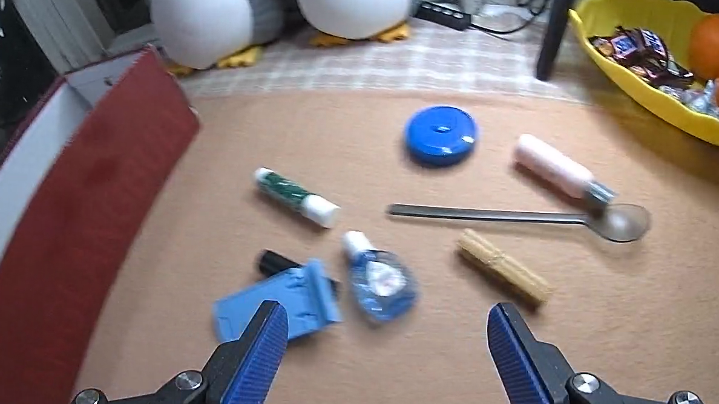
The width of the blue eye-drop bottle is 0.029 m.
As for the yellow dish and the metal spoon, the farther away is the yellow dish.
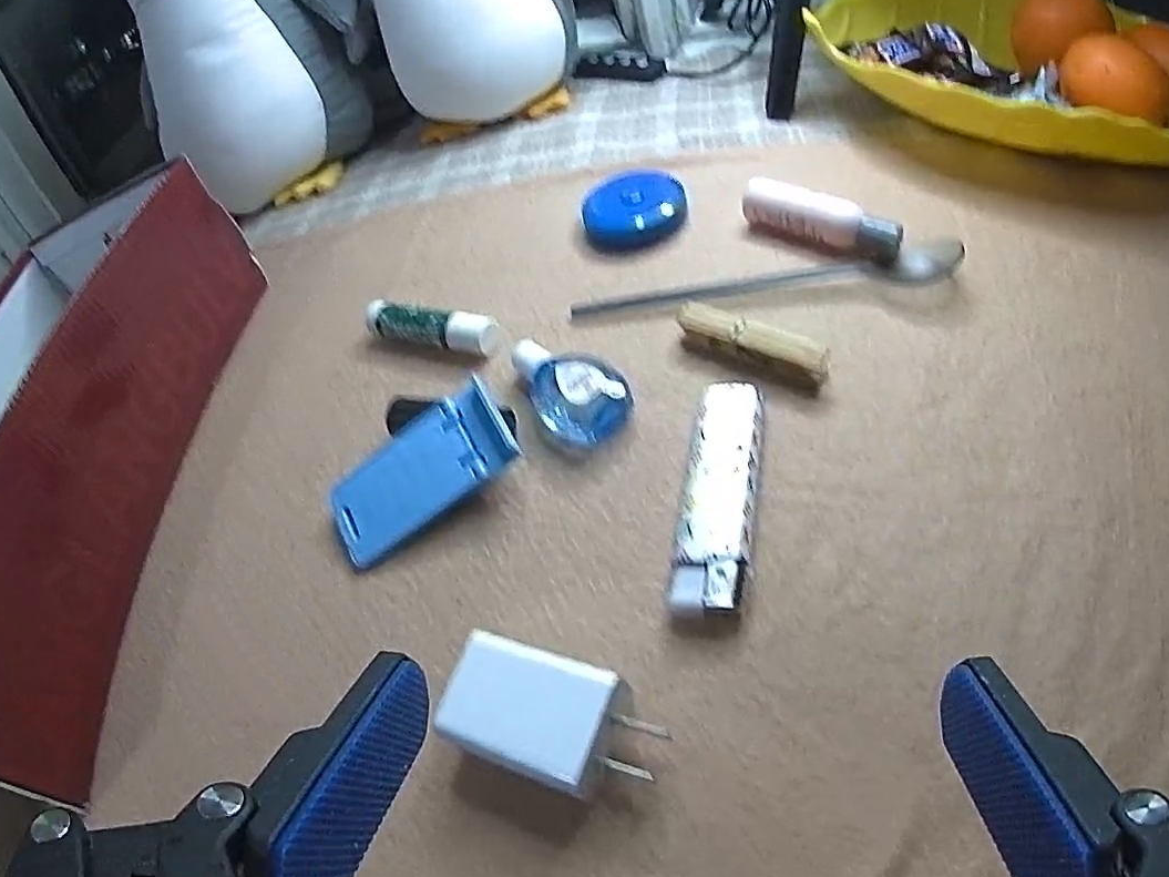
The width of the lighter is 0.023 m.
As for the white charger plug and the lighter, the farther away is the lighter.
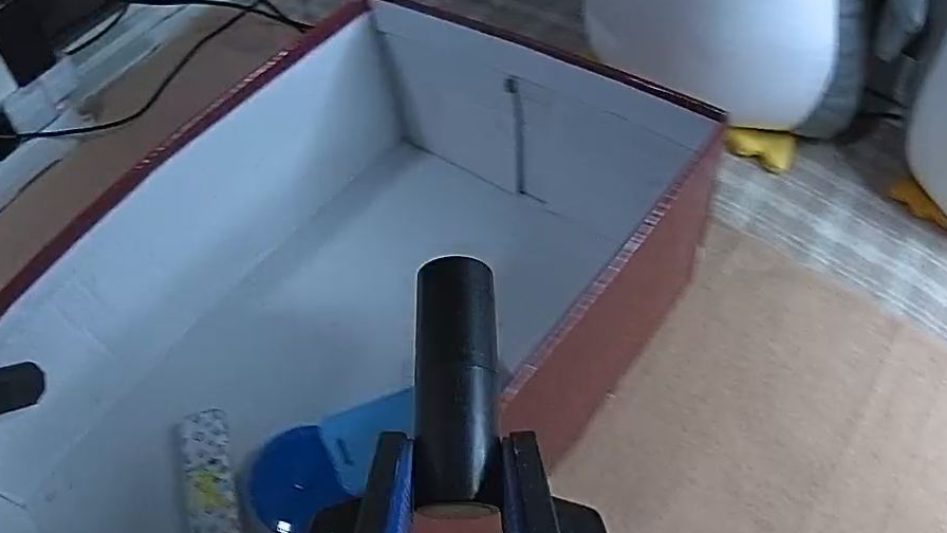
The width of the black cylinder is 0.016 m.
